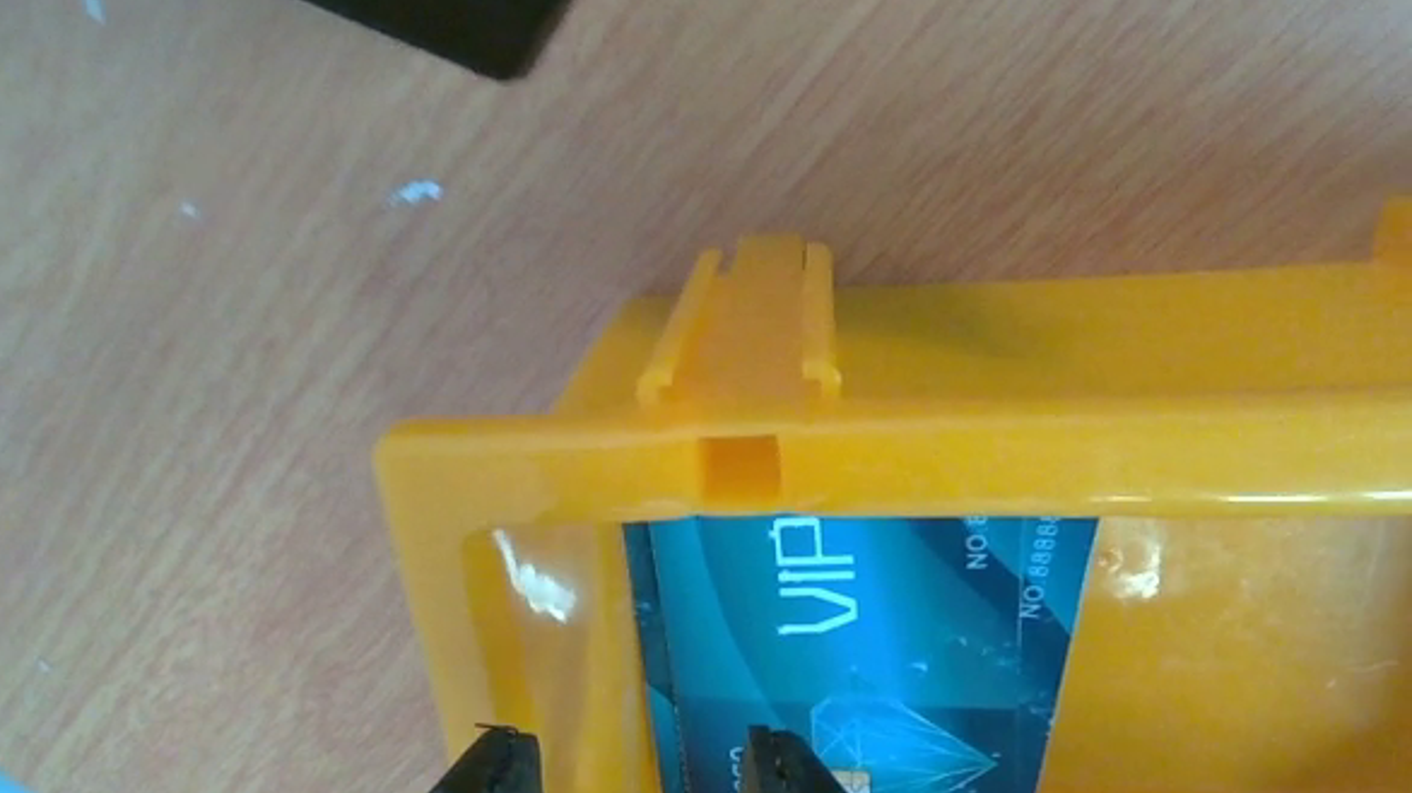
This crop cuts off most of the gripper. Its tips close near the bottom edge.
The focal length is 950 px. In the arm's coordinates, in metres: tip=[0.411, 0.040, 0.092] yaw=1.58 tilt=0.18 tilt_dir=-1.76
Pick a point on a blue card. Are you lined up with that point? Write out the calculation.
Blue card: at (883, 673)
Going straight down, the gripper lands at: (702, 532)
Offset right in the image ≈ 0.030 m
Offset up in the image ≈ -0.022 m
Image right, in the arm's axes = (cos(yaw), sin(yaw)) = (cos(1.58), sin(1.58)) = (-0.009, 1.000)
Image up, in the arm's axes = (-sin(yaw), cos(yaw)) = (-1.000, -0.009)
Move = offset right * image right + offset up * image up = 0.030 * (-0.009, 1.000) + (-0.022) * (-1.000, -0.009) = (0.022, 0.030) m
Goal = tip + move = (0.411, 0.040) + (0.022, 0.030) = (0.433, 0.070) m
Length of the move = sqrt(0.022^2 + 0.030^2) = 0.037 m
Lined up (within 0.02 m)? 0.037 >= 0.02, so no
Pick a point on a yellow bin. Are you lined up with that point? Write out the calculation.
Yellow bin: at (883, 466)
Going straight down, the gripper lands at: (702, 532)
Offset right in the image ≈ 0.020 m
Offset up in the image ≈ 0.036 m
Image right, in the arm's axes = (cos(yaw), sin(yaw)) = (cos(1.58), sin(1.58)) = (-0.009, 1.000)
Image up, in the arm's axes = (-sin(yaw), cos(yaw)) = (-1.000, -0.009)
Move = offset right * image right + offset up * image up = 0.020 * (-0.009, 1.000) + 0.036 * (-1.000, -0.009) = (-0.036, 0.020) m
Goal = tip + move = (0.411, 0.040) + (-0.036, 0.020) = (0.375, 0.060) m
Length of the move = sqrt((-0.036)^2 + 0.020^2) = 0.041 m
Lined up (within 0.02 m)? 0.041 >= 0.02, so no
